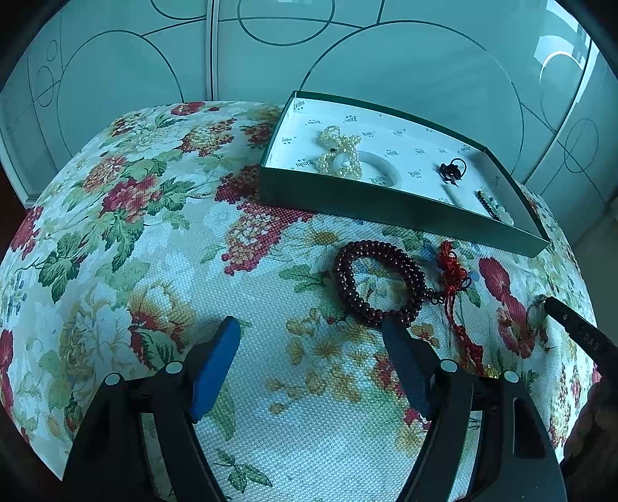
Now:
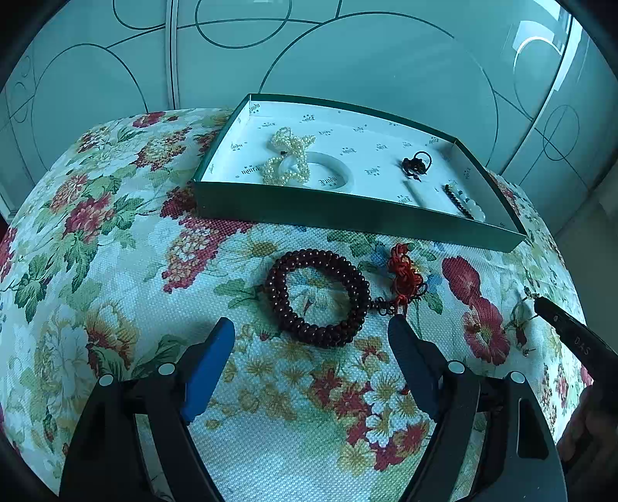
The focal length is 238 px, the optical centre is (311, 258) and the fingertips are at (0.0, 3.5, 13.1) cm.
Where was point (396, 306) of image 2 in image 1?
[446, 296]
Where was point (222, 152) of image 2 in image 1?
[277, 144]
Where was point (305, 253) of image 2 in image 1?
[367, 243]
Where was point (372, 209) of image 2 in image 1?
[423, 208]
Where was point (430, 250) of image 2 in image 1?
[468, 250]
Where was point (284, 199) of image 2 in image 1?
[348, 192]
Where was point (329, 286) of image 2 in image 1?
[387, 275]
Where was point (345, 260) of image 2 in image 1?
[402, 252]
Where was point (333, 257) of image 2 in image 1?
[392, 249]
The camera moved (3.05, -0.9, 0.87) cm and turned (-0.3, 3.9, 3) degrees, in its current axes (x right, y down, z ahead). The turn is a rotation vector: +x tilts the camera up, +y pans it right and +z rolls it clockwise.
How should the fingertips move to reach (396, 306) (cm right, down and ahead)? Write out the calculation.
Same point in image 1: (446, 296)
Lens distortion: too large to triangulate
Depth ≈ 13.7 cm
Right of the camera ≈ 5.2 cm
Down from the camera ≈ 2.9 cm
From the fingertips = (right, down, depth) − fingertips = (5.2, 2.9, 13.7) − (0.0, 3.5, 13.1) = (5.2, -0.6, 0.6) cm
Is that point where the fingertips would close? no
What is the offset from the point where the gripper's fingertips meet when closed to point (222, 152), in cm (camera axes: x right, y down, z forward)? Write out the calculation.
Same point in image 1: (277, 144)
Lens distortion: too large to triangulate
Depth ≈ 19.3 cm
Right of the camera ≈ -8.3 cm
Down from the camera ≈ -9.8 cm
From the fingertips = (right, down, depth) − fingertips = (-8.3, -9.8, 19.3) − (0.0, 3.5, 13.1) = (-8.3, -13.3, 6.2) cm
Is that point where the fingertips would close? no
